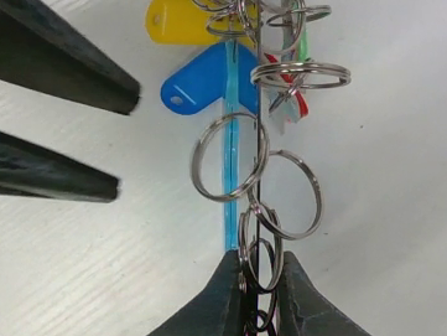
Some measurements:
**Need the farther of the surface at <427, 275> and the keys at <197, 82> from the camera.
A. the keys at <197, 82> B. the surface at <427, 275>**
B.

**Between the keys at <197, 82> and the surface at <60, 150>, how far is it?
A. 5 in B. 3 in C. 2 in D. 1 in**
B.

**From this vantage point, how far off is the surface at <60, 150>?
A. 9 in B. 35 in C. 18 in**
A.

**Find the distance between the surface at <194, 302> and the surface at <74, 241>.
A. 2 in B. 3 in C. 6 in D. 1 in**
C.

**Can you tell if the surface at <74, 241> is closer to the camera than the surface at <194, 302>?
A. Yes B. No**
B.

